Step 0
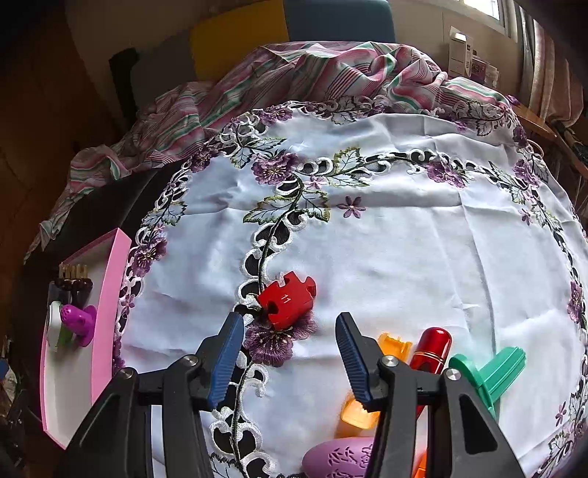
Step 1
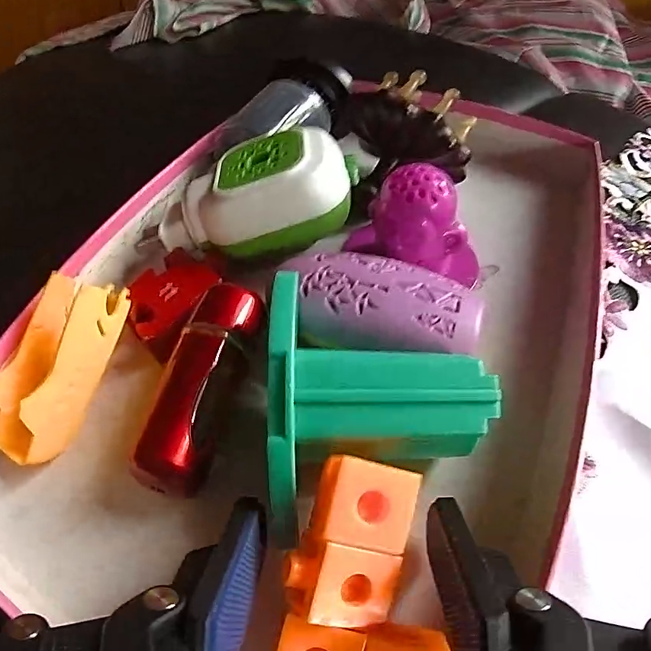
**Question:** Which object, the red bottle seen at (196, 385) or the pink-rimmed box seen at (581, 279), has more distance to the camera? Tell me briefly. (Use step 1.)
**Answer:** The more distant is the pink-rimmed box.

